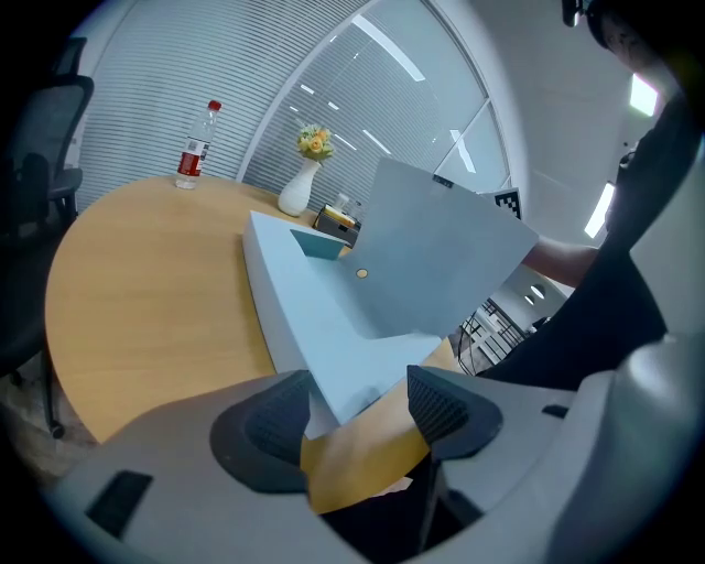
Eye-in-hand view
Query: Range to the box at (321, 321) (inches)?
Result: 5.6 in
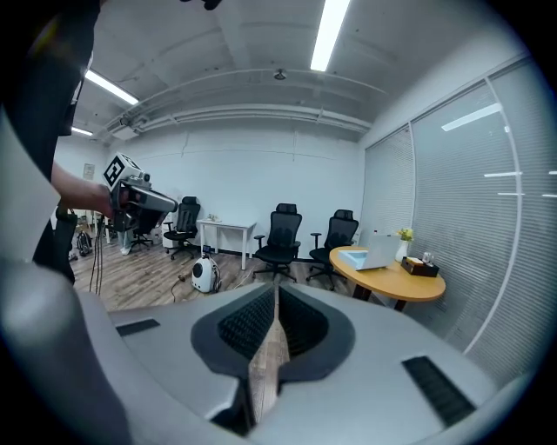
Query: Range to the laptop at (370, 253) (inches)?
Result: 28.0 in
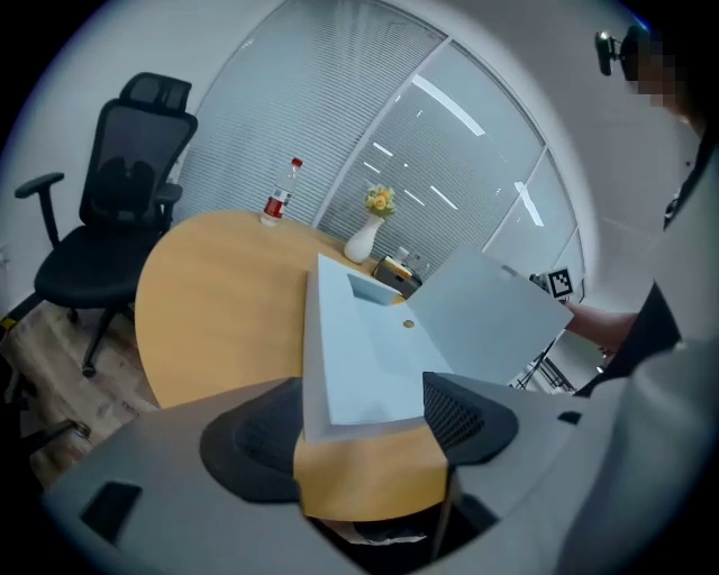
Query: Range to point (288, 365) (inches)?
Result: 6.9 in
